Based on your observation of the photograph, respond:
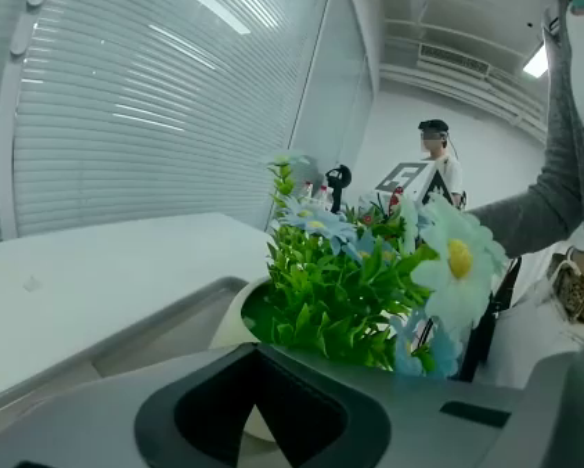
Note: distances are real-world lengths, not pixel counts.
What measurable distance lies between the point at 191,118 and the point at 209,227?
1.132 feet

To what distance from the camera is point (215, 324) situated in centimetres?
21.1

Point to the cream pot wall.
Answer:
(229, 324)

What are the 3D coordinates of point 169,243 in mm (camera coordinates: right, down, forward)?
(-238, 17, 364)

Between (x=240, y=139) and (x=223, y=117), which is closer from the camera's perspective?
(x=223, y=117)

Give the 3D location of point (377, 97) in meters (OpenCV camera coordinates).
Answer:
(1.353, -2.051, 2.849)

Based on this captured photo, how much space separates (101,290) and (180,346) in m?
0.139

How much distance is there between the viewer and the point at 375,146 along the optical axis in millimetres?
2907

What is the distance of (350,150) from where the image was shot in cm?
242.6

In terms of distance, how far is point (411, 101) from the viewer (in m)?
2.702

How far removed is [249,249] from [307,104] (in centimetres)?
102.8

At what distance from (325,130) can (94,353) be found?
1689mm

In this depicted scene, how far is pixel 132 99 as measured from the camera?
14.10 inches

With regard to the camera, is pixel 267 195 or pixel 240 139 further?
pixel 267 195

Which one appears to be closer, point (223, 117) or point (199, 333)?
point (199, 333)

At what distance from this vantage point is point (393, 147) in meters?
2.834

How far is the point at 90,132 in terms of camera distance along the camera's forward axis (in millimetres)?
304

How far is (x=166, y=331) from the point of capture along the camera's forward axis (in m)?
0.171
